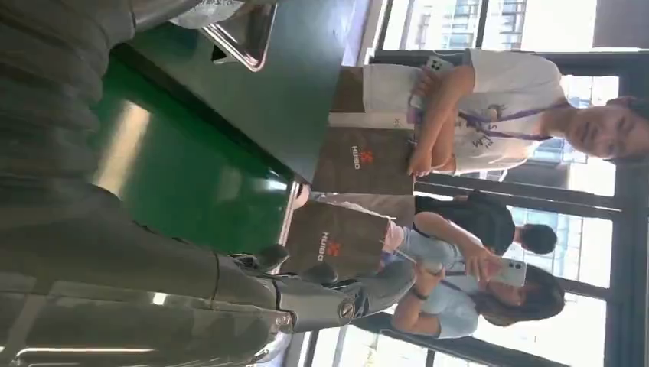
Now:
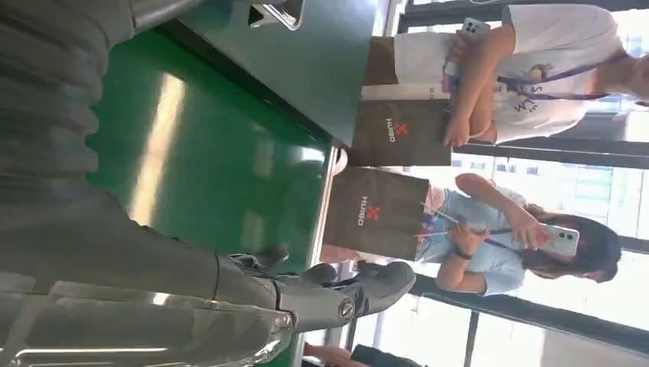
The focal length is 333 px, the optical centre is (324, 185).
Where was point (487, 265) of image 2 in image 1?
[442, 307]
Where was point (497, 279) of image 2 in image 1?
[450, 322]
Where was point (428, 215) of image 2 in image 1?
[386, 253]
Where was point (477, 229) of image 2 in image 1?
[433, 270]
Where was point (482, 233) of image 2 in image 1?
[438, 274]
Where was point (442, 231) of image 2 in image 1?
hidden
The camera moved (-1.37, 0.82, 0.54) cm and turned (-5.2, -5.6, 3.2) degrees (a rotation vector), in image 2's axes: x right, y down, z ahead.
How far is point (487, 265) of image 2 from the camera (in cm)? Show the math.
Same point in image 1: (442, 307)
Lens distortion: small
Corrected for the turn = (442, 307) rotated by (5.2, 5.6, -3.2) degrees = (482, 270)
Disparity in x = 482 - 487 = -5 px, too small to triangulate
Depth by eye ≈ 89.7 cm
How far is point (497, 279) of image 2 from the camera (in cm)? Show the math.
Same point in image 1: (450, 322)
Lens distortion: small
Corrected for the turn = (450, 322) rotated by (5.2, 5.6, -3.2) degrees = (491, 285)
Disparity in x = 491 - 497 = -6 px, too small to triangulate
Depth by eye ≈ 91.0 cm
